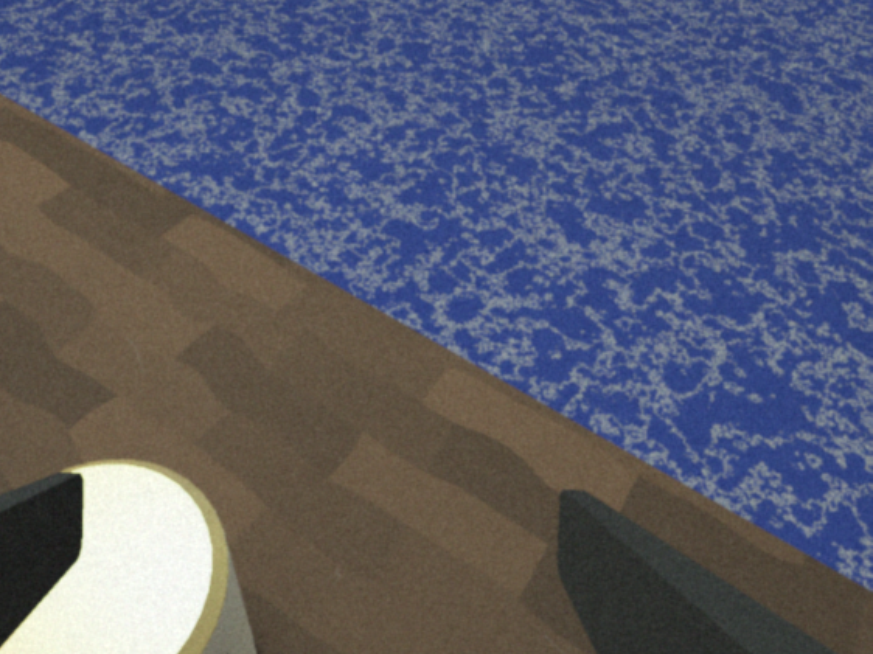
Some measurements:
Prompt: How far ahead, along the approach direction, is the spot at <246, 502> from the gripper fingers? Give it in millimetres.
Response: 178

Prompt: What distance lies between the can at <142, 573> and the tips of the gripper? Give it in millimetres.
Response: 77

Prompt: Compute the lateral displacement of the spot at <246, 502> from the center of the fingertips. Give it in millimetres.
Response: left: 50

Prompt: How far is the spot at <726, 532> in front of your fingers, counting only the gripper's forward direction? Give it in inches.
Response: 7.1

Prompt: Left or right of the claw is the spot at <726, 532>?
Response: right

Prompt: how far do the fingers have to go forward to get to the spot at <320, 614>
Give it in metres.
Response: 0.145

